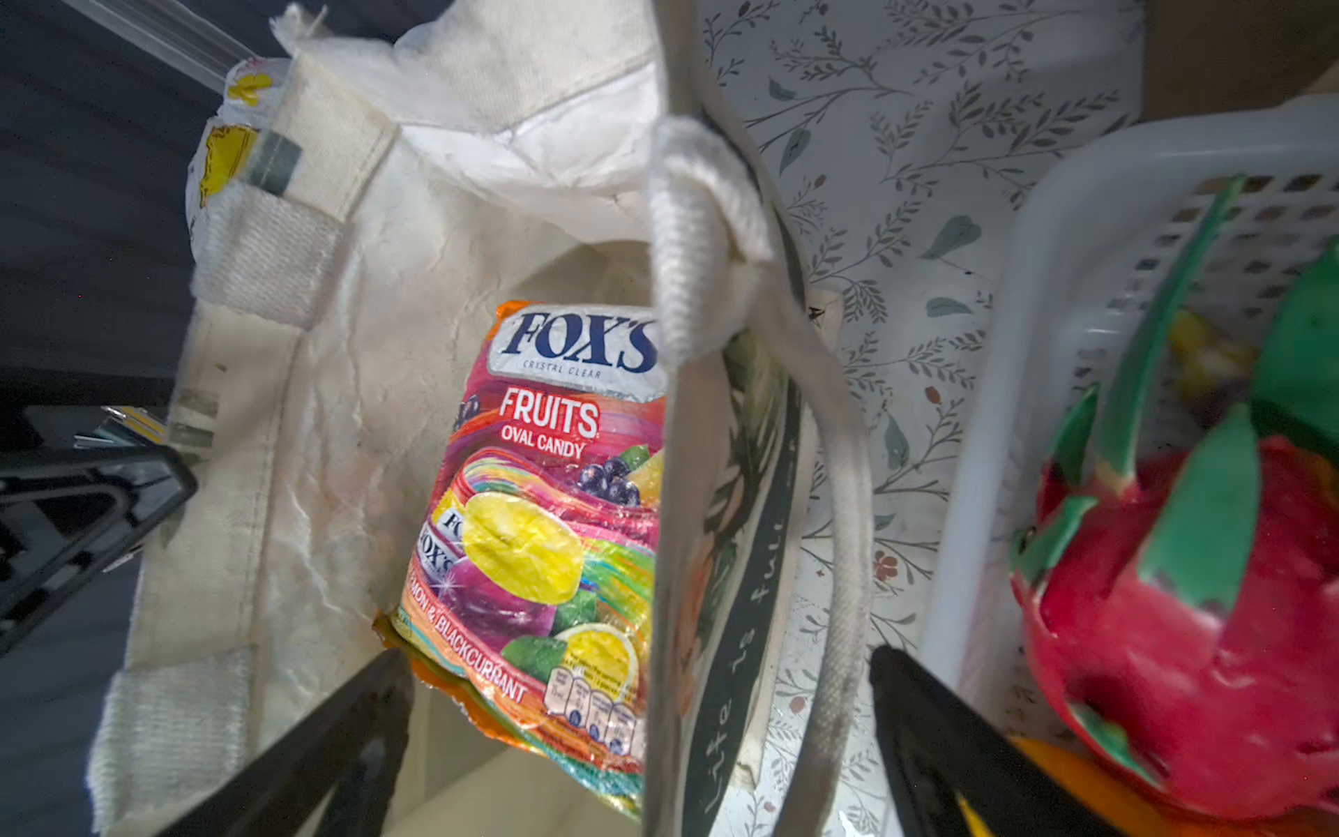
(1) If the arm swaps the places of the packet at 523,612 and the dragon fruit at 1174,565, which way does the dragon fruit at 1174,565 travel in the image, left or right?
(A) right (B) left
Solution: B
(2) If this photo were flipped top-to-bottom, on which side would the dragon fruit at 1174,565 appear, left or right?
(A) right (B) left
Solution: A
